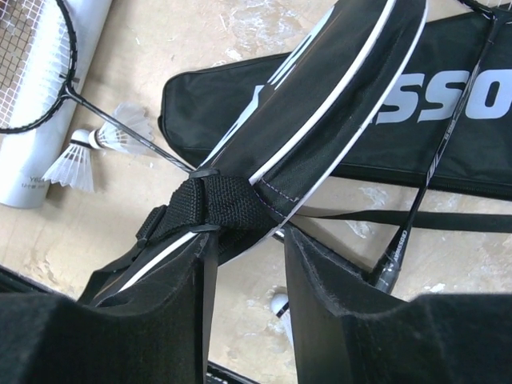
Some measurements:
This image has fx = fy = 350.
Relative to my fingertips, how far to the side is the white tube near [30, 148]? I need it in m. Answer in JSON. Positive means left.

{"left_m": 0.276}

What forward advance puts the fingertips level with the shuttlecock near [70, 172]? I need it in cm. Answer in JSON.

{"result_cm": 21.1}

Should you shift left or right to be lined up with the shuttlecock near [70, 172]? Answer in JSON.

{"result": "left"}

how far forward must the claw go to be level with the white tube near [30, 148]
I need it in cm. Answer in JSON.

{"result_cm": 23.2}

